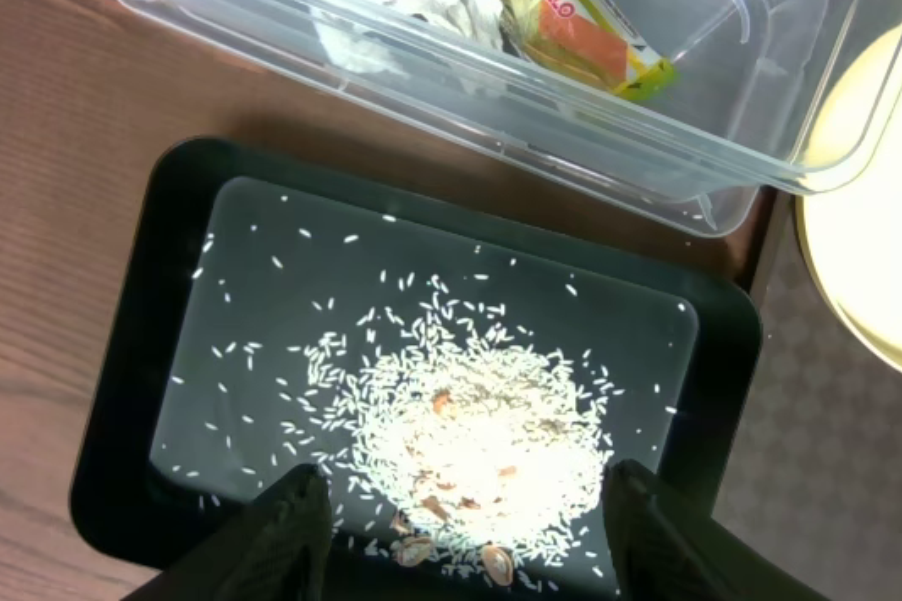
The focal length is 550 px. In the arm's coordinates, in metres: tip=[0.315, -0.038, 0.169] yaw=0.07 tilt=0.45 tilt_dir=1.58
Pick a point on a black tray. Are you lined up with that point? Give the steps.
Black tray: at (139, 518)
Where the gripper would land: (447, 362)
Error right in the picture ≈ -0.148 m
Error up in the picture ≈ -0.076 m
Picture right, in the arm's axes = (cos(yaw), sin(yaw)) = (cos(0.07), sin(0.07)) = (0.998, 0.070)
Picture up, in the arm's axes = (-sin(yaw), cos(yaw)) = (-0.070, 0.998)
Move = error right * picture right + error up * picture up = -0.148 * (0.998, 0.070) + (-0.076) * (-0.070, 0.998) = (-0.142, -0.086) m
Goal = tip + move = (0.315, -0.038) + (-0.142, -0.086) = (0.173, -0.124) m
Distance to move = sqrt((-0.142)^2 + (-0.086)^2) = 0.166 m
Lined up (within 0.02 m)? 0.166 >= 0.02, so no
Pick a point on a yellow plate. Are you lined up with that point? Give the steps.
Yellow plate: at (899, 234)
Where the gripper would land: (447, 362)
Error right in the picture ≈ 0.222 m
Error up in the picture ≈ 0.066 m
Picture right, in the arm's axes = (cos(yaw), sin(yaw)) = (cos(0.07), sin(0.07)) = (0.998, 0.070)
Picture up, in the arm's axes = (-sin(yaw), cos(yaw)) = (-0.070, 0.998)
Move = error right * picture right + error up * picture up = 0.222 * (0.998, 0.070) + 0.066 * (-0.070, 0.998) = (0.217, 0.081) m
Goal = tip + move = (0.315, -0.038) + (0.217, 0.081) = (0.532, 0.043) m
Distance to move = sqrt(0.217^2 + 0.081^2) = 0.232 m
Lined up (within 0.02 m)? 0.232 >= 0.02, so no
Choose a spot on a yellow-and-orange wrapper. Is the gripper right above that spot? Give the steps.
Yellow-and-orange wrapper: at (567, 27)
Where the gripper would land: (447, 362)
Error right in the picture ≈ 0.053 m
Error up in the picture ≈ 0.157 m
Picture right, in the arm's axes = (cos(yaw), sin(yaw)) = (cos(0.07), sin(0.07)) = (0.998, 0.070)
Picture up, in the arm's axes = (-sin(yaw), cos(yaw)) = (-0.070, 0.998)
Move = error right * picture right + error up * picture up = 0.053 * (0.998, 0.070) + 0.157 * (-0.070, 0.998) = (0.042, 0.160) m
Goal = tip + move = (0.315, -0.038) + (0.042, 0.160) = (0.357, 0.122) m
Distance to move = sqrt(0.042^2 + 0.160^2) = 0.165 m
Lined up (within 0.02 m)? 0.165 >= 0.02, so no
